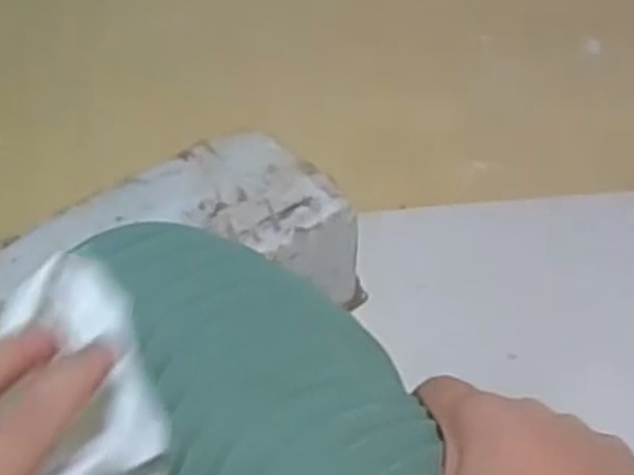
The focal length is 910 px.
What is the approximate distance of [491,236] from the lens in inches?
25.10

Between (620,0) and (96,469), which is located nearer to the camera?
(96,469)

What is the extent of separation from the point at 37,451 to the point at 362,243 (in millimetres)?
361

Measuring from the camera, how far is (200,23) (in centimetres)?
77.5

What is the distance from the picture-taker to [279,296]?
0.451 meters

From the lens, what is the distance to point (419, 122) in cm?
79.1

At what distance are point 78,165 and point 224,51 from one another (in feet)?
0.524

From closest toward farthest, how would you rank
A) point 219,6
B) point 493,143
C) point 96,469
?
point 96,469, point 493,143, point 219,6

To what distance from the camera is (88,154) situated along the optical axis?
0.710m

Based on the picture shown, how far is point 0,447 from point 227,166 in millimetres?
279

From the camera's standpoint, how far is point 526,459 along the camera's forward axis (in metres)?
0.350

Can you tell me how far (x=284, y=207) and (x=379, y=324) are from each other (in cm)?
11.6

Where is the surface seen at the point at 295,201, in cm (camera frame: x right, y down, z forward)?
(-1.3, -2.1, 52.5)

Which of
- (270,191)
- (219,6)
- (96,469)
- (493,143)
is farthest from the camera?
(219,6)

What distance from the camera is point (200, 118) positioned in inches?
29.16

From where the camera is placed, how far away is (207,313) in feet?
1.420

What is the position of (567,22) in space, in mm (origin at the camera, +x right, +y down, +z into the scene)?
(219, -190, 810)

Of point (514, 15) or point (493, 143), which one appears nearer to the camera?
point (493, 143)

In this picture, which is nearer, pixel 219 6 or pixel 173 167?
pixel 173 167

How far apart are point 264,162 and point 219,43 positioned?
0.257 meters

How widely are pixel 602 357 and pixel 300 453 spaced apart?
0.272 meters

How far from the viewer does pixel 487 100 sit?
0.733 meters

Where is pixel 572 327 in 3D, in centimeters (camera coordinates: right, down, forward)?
(16.2, 5.7, 59.0)
